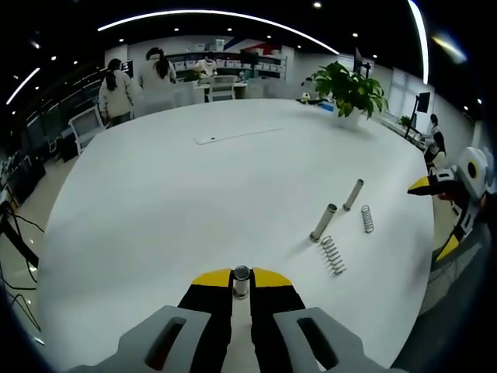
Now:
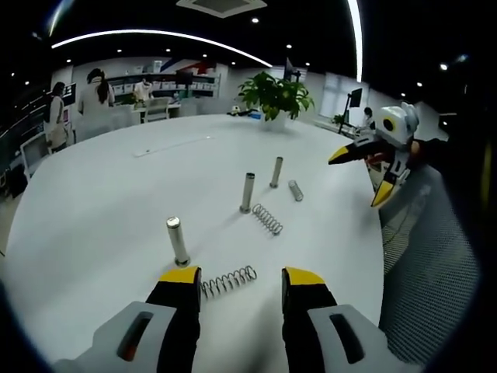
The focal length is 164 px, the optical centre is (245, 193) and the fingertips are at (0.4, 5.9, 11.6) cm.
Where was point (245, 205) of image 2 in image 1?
[317, 234]
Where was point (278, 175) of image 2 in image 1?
[354, 198]
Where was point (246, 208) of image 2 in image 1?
[317, 237]
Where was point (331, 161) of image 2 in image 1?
[411, 190]
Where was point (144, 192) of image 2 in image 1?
[204, 193]
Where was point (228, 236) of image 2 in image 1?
[292, 270]
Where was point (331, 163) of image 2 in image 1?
[410, 192]
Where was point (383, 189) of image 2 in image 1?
[450, 244]
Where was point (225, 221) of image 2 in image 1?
[293, 248]
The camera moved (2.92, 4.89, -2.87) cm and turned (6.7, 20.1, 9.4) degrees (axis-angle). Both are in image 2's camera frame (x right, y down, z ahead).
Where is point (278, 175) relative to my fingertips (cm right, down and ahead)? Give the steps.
Same point in image 1: (354, 198)
Lens distortion: noticeable, but triangulation still works here
With the camera's turn undone = (354, 198) rotated by (-6.7, -20.1, -9.4) degrees = (286, 204)
Shift in y = 204 - 175 = 29 px
Pixels from centre = 204 - 193 = 11 px
Depth = (focal length * move down - pixels from centre * move ahead) / shift = (164 * 4.89 - 11 * (-2.87)) / 29 = (801.96 - (-31.57)) / 29 = 833.53 / 29 = 28.7 cm
Right of the camera = (x - centre x) * depth / focal length = (278 - 245) * 28.7 / 164 = 5.8 cm
Down from the camera = (y - centre y) * depth / focal length = (175 - 193) * 28.7 / 164 = -3.2 cm
Offset = (right, down, depth) - fingertips = (5.8, -3.2, 28.7) - (0.4, 5.9, 11.6) = (5.4, -9.1, 17.1) cm
Is that point where the fingertips would close? no
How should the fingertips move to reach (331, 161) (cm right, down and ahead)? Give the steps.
Same point in image 1: (411, 190)
Lens distortion: too large to triangulate
Depth ~ 28.1 cm
Right of the camera ~ 16.7 cm
Down from the camera ~ -6.2 cm
Offset = (right, down, depth) - fingertips = (16.7, -6.2, 28.1) - (0.4, 5.9, 11.6) = (16.3, -12.1, 16.5) cm
Is that point where the fingertips would close? no
